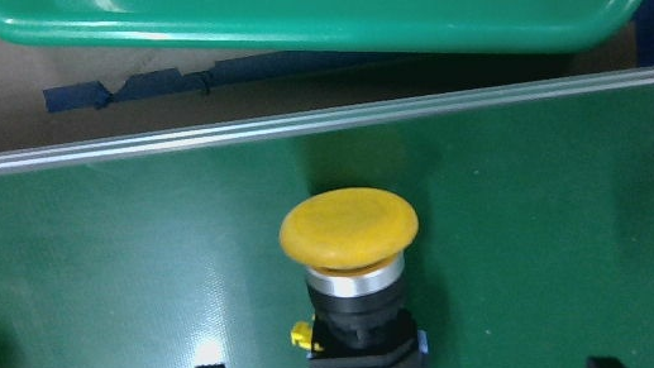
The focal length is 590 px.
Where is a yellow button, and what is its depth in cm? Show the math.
Pixel: (352, 228)
Edge pixels: (280, 238), (416, 219)
Size in pixels = √((416 - 280)² + (238 - 219)²) = 137 px
Physical size ≈ 4.1 cm
Depth = focal length · physical size / size in pixels = 590 · 4.1 / 137 = 17.7 cm
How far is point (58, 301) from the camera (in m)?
0.197
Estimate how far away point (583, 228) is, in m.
0.184
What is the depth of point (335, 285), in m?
0.170
